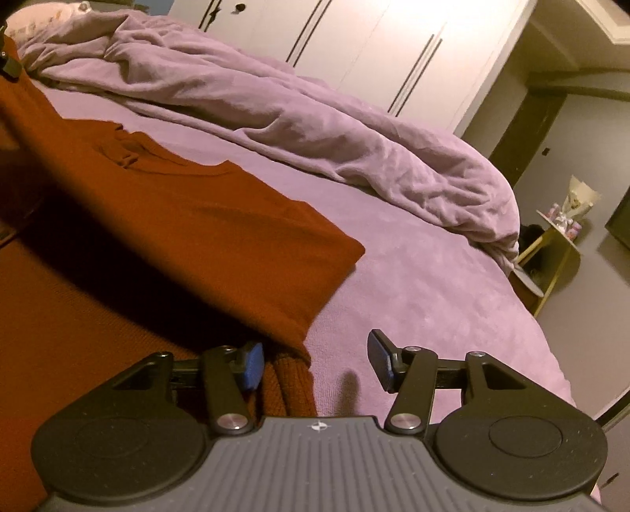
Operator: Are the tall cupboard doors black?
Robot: No, the cupboard doors are white.
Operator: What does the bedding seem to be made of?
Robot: It seems to be made of soft fabric.
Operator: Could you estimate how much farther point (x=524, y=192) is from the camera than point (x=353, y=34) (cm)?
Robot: 71.9
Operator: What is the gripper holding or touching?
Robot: The left finger is touching an orange-brown garment.
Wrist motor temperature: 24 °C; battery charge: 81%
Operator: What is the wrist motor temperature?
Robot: The wrist motor temperature is 24 °C.
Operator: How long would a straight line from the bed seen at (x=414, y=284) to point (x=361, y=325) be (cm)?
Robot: 11.2
